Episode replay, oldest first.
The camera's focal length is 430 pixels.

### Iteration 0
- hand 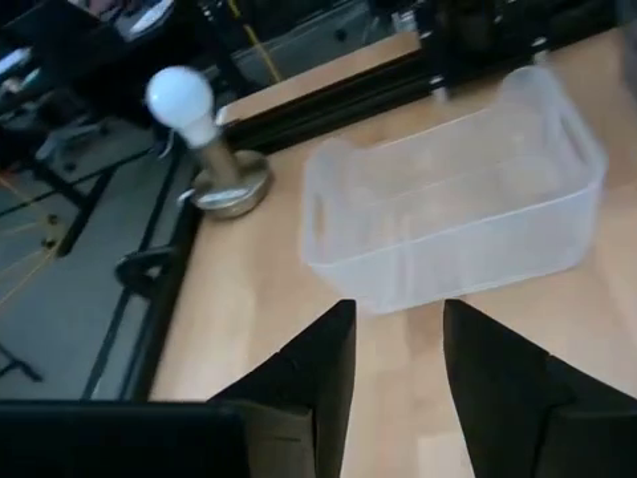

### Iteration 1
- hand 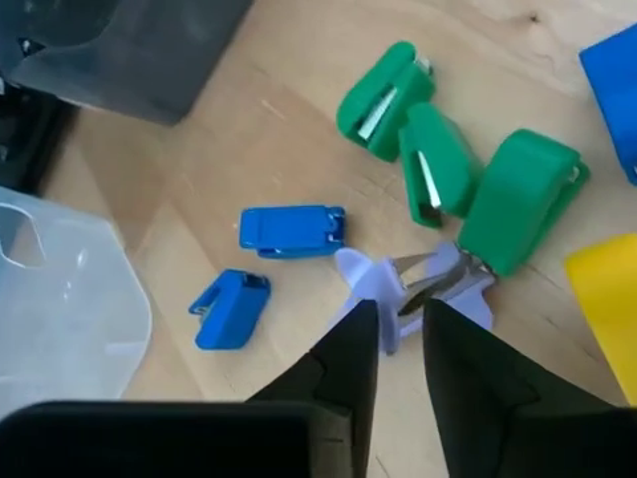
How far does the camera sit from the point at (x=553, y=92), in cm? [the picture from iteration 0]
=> Approximately 28.5 cm.
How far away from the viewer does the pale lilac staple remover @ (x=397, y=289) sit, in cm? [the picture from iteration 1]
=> Looks like 11.1 cm.

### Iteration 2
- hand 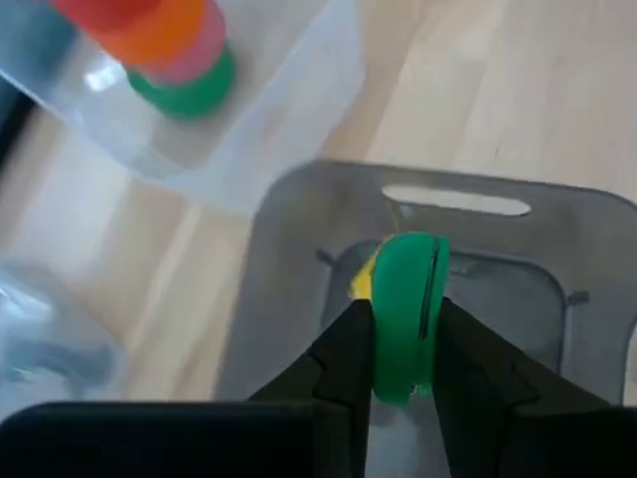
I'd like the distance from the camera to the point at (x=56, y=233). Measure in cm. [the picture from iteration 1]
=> It's 25.4 cm away.
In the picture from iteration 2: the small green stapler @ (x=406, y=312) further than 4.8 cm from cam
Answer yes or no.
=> yes
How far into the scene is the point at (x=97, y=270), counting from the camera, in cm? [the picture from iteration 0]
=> Looks like 229.5 cm.
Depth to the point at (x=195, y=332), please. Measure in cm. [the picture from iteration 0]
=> Estimated at 41.7 cm.
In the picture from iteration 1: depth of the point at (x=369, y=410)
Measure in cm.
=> About 7.8 cm.
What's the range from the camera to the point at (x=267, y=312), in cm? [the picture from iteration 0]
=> The depth is 39.0 cm.
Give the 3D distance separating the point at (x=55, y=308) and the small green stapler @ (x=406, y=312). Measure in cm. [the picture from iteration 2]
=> Roughly 25.2 cm in a straight line.
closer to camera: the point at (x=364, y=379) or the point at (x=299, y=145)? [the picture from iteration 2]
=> The point at (x=364, y=379) is nearer the lens.
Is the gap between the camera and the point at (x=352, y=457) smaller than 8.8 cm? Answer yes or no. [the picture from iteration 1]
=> yes
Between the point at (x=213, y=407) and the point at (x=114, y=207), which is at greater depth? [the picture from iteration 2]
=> The point at (x=114, y=207) is more distant.
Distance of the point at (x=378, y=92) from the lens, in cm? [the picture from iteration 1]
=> Estimated at 15.1 cm.
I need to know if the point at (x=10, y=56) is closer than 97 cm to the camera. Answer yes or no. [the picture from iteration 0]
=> no
